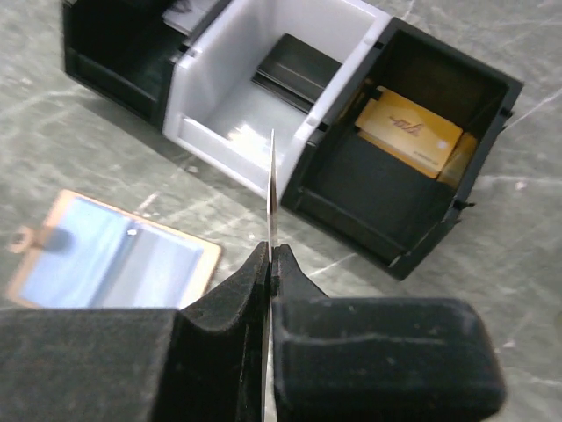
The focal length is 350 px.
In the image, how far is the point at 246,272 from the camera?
107mm

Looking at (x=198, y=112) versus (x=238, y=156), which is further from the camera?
(x=198, y=112)

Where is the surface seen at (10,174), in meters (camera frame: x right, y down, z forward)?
(-0.264, -0.032, 0.325)

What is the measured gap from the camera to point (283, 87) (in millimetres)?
345

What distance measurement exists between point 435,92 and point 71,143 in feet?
1.154

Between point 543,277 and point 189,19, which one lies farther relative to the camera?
point 189,19

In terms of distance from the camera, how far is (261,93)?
0.350 meters

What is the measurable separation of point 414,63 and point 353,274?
19.5 cm

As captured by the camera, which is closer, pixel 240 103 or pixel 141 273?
pixel 141 273

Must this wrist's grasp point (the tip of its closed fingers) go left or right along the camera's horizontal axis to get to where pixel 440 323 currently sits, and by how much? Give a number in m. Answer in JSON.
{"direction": "right", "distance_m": 0.018}

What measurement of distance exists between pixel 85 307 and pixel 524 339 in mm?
374

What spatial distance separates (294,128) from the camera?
34.1 cm

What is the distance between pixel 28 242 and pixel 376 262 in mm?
279

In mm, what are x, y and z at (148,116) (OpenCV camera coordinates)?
(-124, -82, 308)

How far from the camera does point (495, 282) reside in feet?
1.001

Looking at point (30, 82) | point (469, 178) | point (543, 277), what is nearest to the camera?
point (469, 178)

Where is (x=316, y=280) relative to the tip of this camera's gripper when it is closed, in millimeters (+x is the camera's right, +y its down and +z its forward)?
(28, 46, 153)

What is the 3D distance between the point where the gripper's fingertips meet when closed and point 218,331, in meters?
0.107

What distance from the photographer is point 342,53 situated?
1.108ft

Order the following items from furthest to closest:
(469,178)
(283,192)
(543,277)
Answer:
(543,277) > (283,192) > (469,178)

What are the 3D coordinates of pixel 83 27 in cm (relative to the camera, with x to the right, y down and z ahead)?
(-18.2, -16.2, 30.6)

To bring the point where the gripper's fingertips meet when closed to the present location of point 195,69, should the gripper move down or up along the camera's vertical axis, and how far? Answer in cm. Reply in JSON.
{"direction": "up", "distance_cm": 12.9}

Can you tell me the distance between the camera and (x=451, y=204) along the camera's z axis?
9.53 inches

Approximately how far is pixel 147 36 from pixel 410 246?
341mm

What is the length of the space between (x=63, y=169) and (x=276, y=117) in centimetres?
21.1

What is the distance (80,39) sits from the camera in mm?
309

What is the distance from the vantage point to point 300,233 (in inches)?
12.38
